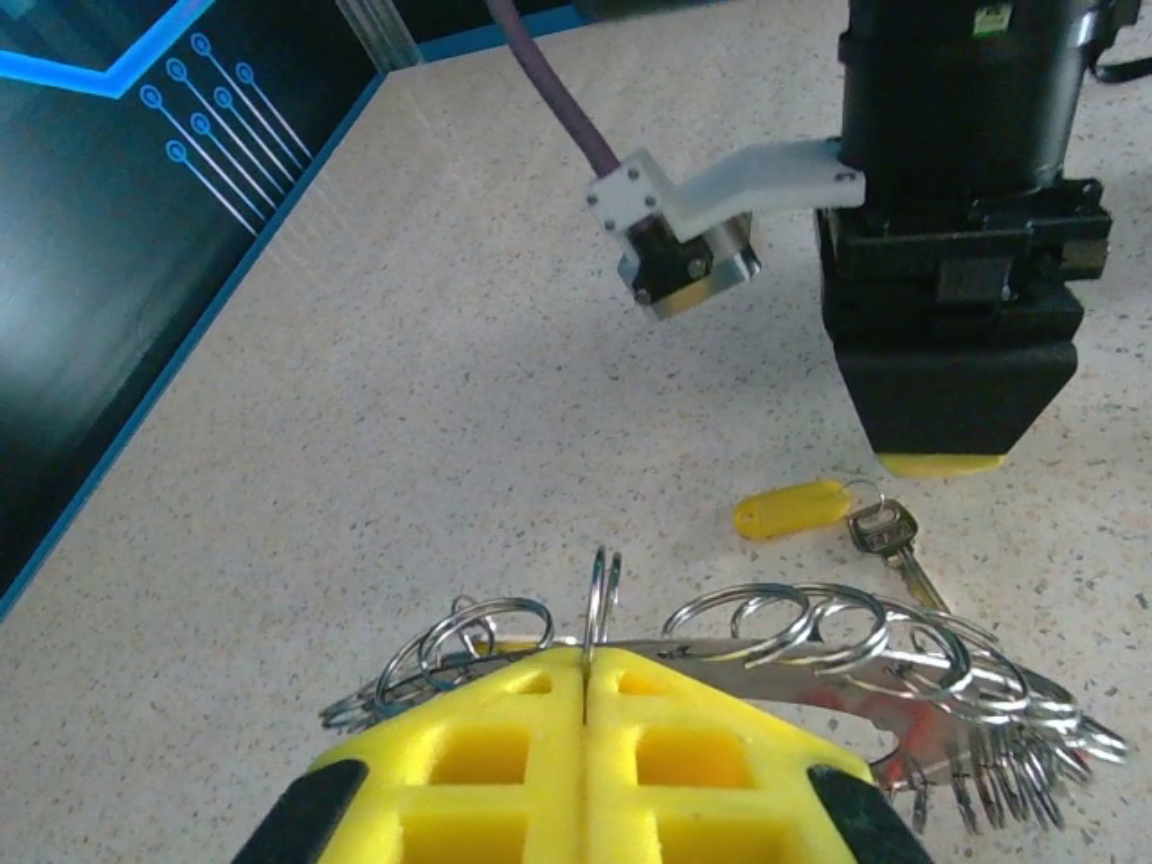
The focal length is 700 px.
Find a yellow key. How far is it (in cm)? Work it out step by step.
Location: (810, 504)
Edges: (734, 523), (850, 496)
Span in the image = sqrt((850 - 734)**2 + (523 - 496)**2) = 119 px
Real span ~ 4.9 cm
Depth = focal length * real span / span in the image = 700 * 4.9 / 119 = 28.8 cm
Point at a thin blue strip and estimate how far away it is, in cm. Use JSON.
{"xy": [202, 324], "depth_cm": 60.0}
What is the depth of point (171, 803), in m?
0.331
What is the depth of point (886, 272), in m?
0.172
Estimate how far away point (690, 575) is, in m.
0.298
